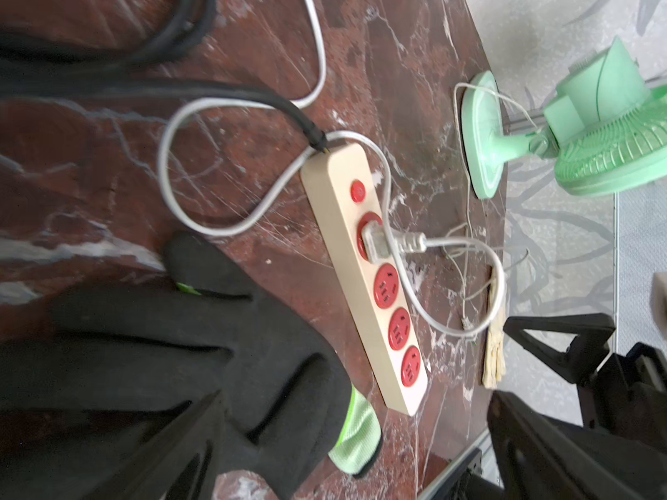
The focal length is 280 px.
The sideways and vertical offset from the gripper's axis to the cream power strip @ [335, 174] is 0.015 m left and 0.044 m up.
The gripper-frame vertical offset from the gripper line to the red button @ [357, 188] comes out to 0.032 m up.
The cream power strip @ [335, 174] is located 0.138 m from the end effector's fingertips.
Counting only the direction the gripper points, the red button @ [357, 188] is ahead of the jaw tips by 0.141 m.
